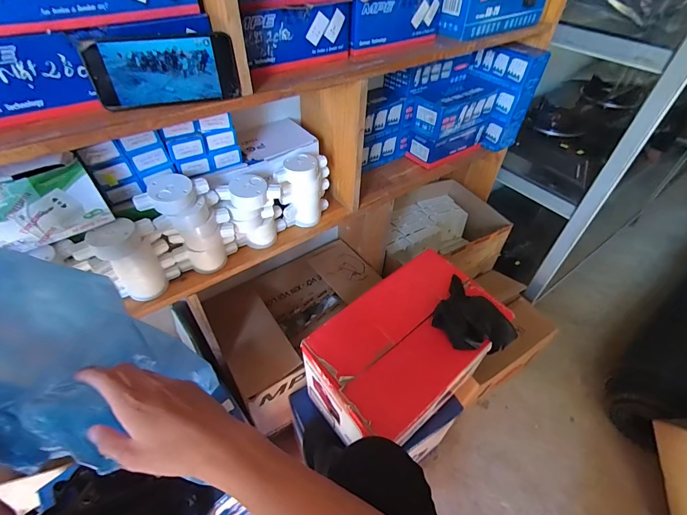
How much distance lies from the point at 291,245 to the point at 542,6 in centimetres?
80.8

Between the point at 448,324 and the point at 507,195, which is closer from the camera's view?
the point at 448,324

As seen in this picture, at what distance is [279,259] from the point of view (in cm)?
100.3

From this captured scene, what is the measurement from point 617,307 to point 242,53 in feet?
5.612

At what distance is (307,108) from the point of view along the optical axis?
0.756 m

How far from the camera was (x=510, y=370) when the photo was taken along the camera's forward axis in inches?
42.08

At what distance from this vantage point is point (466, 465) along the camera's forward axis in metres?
1.034

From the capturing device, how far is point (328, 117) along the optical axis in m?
0.698

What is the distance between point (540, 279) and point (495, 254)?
0.538 feet

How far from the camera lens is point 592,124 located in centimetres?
136.5

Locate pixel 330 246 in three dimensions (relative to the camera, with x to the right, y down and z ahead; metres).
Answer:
(-0.041, -0.034, 1.085)

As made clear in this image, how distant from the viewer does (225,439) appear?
313 mm

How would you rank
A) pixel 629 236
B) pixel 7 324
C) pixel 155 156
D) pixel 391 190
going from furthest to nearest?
pixel 629 236
pixel 391 190
pixel 155 156
pixel 7 324

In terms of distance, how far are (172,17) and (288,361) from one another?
67.3cm

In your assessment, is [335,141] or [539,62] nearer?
[335,141]

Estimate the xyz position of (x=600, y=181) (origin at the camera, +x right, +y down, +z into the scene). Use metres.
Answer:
(0.683, -0.203, 0.923)

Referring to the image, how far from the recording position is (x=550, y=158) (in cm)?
112.7

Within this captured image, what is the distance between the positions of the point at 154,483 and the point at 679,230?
2.581 m

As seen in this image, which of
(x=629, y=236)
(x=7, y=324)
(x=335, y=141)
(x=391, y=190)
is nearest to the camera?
(x=7, y=324)

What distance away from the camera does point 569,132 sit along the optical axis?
1.129 m

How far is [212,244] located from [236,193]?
0.339 feet

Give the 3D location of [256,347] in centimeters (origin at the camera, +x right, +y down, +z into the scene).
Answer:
(-20.8, 21.5, 83.2)

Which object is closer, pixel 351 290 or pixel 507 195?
pixel 351 290
